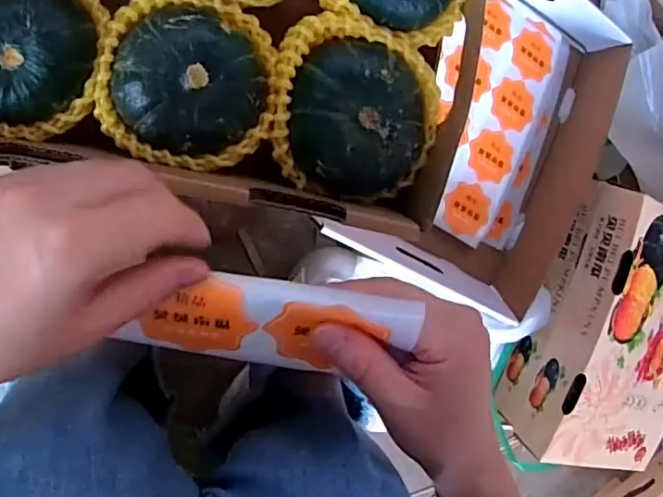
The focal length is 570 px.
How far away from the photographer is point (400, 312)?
0.815 feet

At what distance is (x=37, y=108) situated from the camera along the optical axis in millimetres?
279

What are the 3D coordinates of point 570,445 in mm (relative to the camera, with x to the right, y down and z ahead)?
(292, 213, 594)

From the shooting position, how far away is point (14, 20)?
253 millimetres

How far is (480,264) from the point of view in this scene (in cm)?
68.4

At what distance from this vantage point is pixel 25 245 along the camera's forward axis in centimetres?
17.7

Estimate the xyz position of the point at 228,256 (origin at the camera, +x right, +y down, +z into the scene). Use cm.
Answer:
(-11.0, 0.9, 60.4)

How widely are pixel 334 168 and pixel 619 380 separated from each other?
467 mm

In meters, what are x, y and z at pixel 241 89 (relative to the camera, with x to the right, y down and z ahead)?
(-0.046, -0.088, 0.305)

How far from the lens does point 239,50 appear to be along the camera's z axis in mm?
300

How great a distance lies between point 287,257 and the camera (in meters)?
0.608

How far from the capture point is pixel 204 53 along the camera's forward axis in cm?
29.0

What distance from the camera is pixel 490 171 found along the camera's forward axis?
63.4 cm
